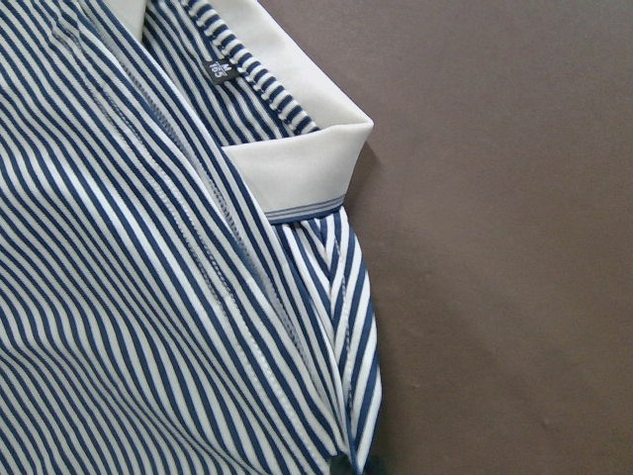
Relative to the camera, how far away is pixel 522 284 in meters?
0.204

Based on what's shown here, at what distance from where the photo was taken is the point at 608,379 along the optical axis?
195 millimetres

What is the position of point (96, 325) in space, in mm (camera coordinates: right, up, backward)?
(-102, -41, -211)

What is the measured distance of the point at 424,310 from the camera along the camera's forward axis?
208 millimetres

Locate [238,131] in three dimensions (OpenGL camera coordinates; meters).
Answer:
(-0.039, 0.051, -0.224)

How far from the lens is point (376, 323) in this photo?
21.0 cm

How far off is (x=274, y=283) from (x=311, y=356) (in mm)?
35

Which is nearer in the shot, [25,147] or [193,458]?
[193,458]

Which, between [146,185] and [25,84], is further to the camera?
[25,84]

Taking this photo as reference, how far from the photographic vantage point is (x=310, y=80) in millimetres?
218

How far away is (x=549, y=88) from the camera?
0.691 feet

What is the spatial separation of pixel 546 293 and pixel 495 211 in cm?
4.2

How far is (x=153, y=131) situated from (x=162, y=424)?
0.134 metres

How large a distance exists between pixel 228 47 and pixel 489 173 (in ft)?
0.457

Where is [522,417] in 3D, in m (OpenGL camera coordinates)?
(0.089, -0.078, -0.198)

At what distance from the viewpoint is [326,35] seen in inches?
8.95

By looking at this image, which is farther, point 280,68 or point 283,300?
point 280,68

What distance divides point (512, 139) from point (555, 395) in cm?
11.5

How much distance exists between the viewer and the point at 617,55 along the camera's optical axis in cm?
20.8

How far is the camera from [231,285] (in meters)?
0.198

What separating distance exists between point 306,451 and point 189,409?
53 mm
